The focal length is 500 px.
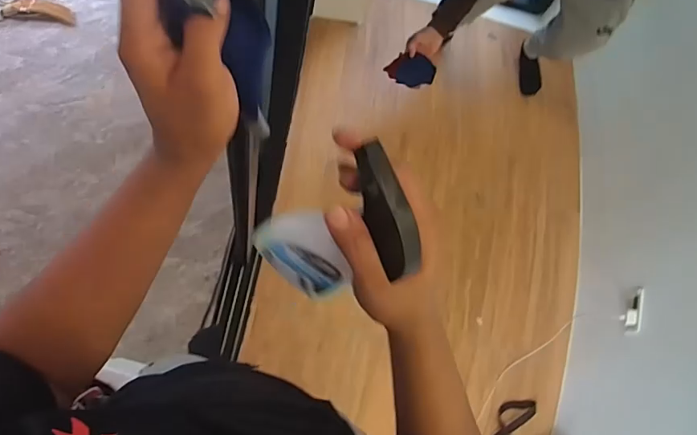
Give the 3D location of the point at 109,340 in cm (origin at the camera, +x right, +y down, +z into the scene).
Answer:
(-17.7, 10.2, 34.5)

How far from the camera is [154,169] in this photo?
0.296m

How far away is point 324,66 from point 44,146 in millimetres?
1072

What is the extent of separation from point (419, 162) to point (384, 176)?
1.369 meters

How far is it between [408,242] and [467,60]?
64.48 inches

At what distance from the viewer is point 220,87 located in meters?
0.262

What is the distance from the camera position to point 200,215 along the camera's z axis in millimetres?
1587

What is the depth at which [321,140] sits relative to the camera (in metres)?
1.558

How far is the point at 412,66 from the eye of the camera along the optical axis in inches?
54.56

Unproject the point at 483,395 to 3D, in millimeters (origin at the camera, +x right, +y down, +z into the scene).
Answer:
(468, 579, 1512)

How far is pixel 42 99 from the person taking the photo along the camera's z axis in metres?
1.588

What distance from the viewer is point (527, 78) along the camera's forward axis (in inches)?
70.57

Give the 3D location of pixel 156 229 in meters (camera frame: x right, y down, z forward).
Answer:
(-0.129, 0.010, 0.319)

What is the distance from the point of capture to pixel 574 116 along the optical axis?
186.0cm

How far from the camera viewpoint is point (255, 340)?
1.427 metres

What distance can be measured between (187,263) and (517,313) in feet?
3.669
